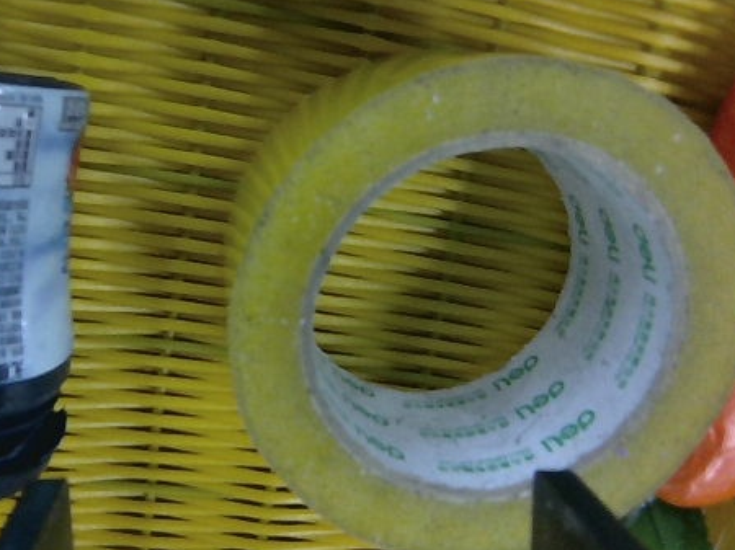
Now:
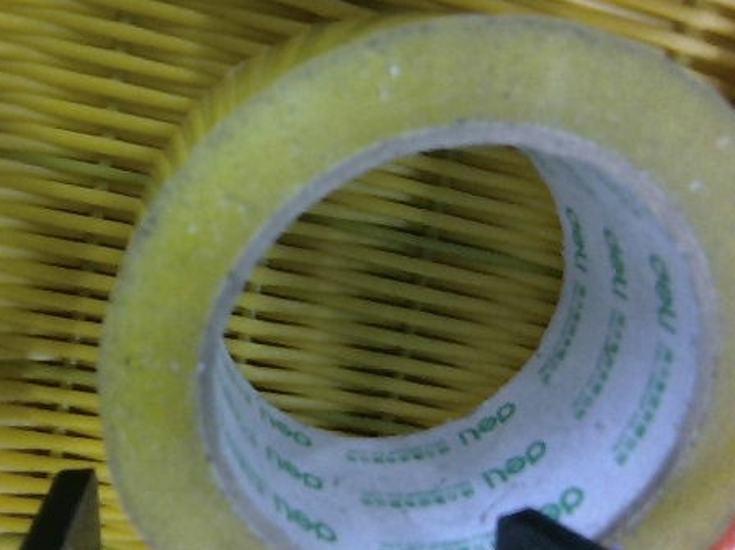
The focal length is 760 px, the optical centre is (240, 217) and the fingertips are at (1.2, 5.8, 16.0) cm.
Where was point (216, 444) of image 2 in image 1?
[314, 380]
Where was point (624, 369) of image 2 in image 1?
[621, 317]
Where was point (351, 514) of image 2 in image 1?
[414, 443]
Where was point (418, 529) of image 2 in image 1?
[467, 451]
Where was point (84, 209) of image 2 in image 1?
[178, 210]
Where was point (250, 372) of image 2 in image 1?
[317, 337]
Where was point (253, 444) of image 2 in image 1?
[334, 390]
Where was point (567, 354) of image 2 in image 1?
[577, 312]
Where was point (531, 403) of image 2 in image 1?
[551, 354]
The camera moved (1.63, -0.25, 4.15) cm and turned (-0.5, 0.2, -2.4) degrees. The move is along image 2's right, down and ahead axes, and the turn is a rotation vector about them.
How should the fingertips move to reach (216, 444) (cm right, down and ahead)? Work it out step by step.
In image 1: (314, 380)
Lens distortion: small
With the camera's turn undone = (314, 380) rotated by (0.5, -0.2, 2.4) degrees = (304, 376)
Parallax in x = 304 - 216 = 88 px
Pixels from centre = 304 - 240 = 64 px
Depth = (focal length * move right - pixels from centre * move ahead) / parallax = (760 * 1.63 - 64 * 4.15) / 88 = (1238.8 - 265.6) / 88 = 973.2 / 88 = 11.1 cm
Right of the camera = (x - centre x) * depth / focal length = (216 - 240) * 11.1 / 760 = -0.4 cm
Down from the camera = (y - centre y) * depth / focal length = (444 - 217) * 11.1 / 760 = 3.3 cm
From the fingertips = (right, down, depth) - fingertips = (-0.4, 3.3, 11.1) - (1.2, 5.8, 16.0) = (-1.6, -2.5, -4.9) cm
Is that point where the fingertips would close? no
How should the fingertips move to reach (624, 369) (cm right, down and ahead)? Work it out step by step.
In image 1: (621, 317)
Lens distortion: small
With the camera's turn undone = (621, 317) rotated by (0.5, -0.2, 2.4) degrees = (613, 326)
Parallax in y = 326 - 369 = -43 px
Pixels from centre = 326 - 217 = 109 px
Depth = (focal length * move down - pixels from centre * move ahead) / parallax = (760 * (-0.25) - 109 * 4.15) / (-43) = (-190 - 452.35) / (-43) = -642.35 / (-43) = 14.9 cm
Right of the camera = (x - centre x) * depth / focal length = (624 - 240) * 14.9 / 760 = 7.5 cm
Down from the camera = (y - centre y) * depth / focal length = (369 - 217) * 14.9 / 760 = 3.0 cm
From the fingertips = (right, down, depth) - fingertips = (7.5, 3.0, 14.9) - (1.2, 5.8, 16.0) = (6.3, -2.8, -1.1) cm
Is that point where the fingertips would close? no
